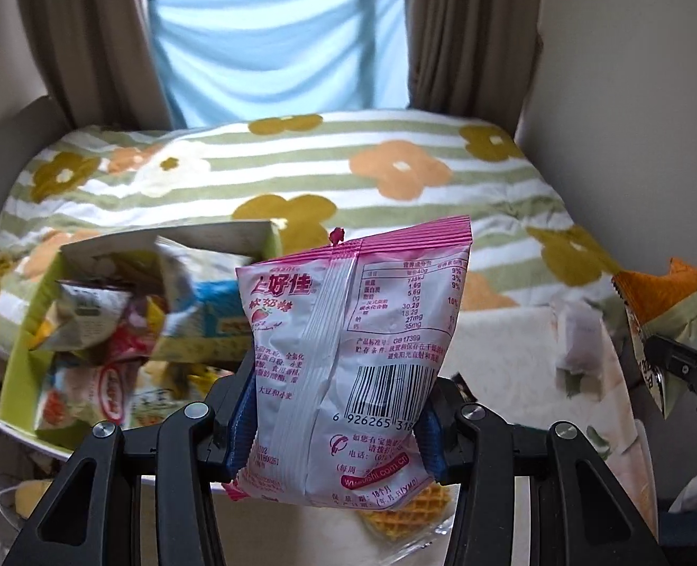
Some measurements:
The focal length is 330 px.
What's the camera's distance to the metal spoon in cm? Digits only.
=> not found
Can you tell me which is farther away, the waffle packet or the spot at (145, 454)?
=> waffle packet
